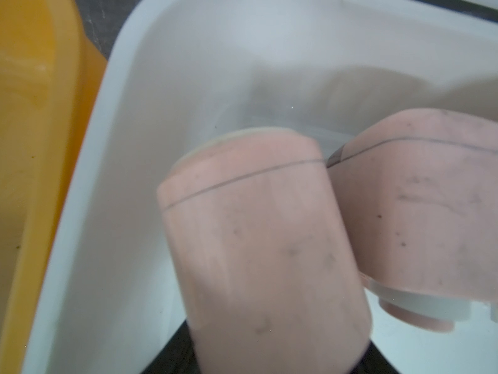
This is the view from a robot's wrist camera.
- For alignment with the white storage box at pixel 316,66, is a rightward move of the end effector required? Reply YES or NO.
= YES
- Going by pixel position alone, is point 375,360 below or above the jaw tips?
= below
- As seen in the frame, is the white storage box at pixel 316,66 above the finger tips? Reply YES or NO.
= YES
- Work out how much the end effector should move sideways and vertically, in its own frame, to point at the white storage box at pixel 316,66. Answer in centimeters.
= 2.4 to the right and 9.1 up
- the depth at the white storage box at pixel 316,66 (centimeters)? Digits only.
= 11.1
